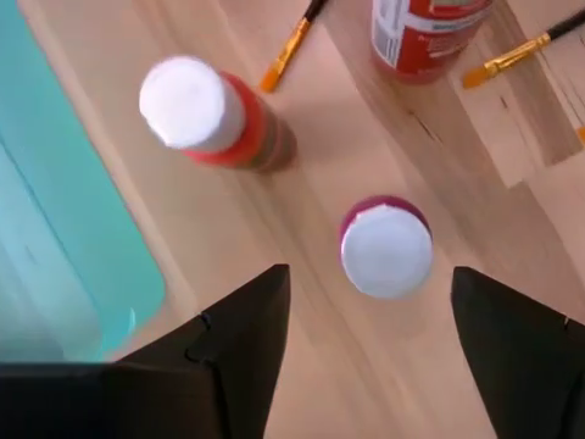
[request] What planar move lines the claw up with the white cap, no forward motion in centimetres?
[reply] Right: 0.4 cm and up: 0.9 cm
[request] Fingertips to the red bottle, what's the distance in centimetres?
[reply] 7.1 cm
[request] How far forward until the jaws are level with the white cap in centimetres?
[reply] 0.9 cm
